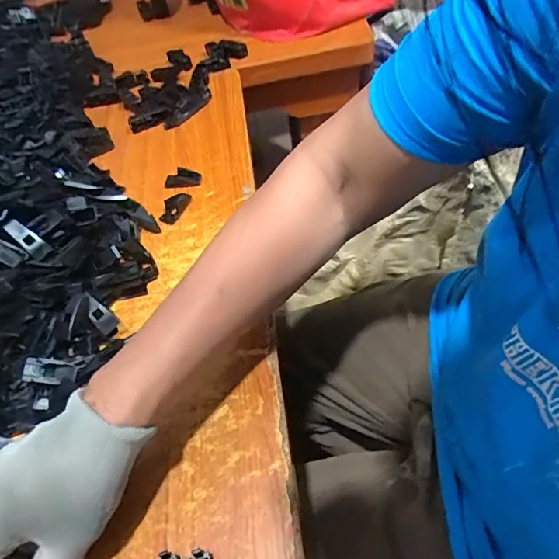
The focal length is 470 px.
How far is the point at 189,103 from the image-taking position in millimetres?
610

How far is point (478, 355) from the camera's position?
355 mm

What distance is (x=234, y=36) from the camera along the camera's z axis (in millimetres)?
737

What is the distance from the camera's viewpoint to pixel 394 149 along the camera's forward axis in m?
0.293

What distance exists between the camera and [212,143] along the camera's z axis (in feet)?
1.884

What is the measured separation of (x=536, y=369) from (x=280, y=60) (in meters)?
0.578

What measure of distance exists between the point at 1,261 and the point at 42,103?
1.125ft

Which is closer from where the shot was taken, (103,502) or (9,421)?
(103,502)

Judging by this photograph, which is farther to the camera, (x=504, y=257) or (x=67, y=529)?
(x=504, y=257)

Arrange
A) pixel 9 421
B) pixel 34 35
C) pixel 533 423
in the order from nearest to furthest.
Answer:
1. pixel 533 423
2. pixel 9 421
3. pixel 34 35

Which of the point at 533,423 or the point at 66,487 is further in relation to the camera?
the point at 533,423

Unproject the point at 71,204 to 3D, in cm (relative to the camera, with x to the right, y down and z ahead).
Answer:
(-21.5, -7.7, 48.1)

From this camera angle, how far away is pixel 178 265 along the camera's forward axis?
18.12 inches

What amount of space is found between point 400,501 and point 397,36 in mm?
762

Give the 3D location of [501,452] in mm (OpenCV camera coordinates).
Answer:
(151, 118, 318)

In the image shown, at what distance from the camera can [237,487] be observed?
0.328 metres

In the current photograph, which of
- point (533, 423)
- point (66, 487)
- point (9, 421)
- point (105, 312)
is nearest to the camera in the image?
point (66, 487)

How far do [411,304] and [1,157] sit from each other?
0.484 m

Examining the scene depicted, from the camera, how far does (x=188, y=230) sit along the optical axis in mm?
486

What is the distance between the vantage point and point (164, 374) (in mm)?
291

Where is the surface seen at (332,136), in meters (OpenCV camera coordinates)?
(0.037, -0.099, 0.324)

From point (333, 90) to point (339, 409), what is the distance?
488mm

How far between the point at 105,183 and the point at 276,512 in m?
0.389
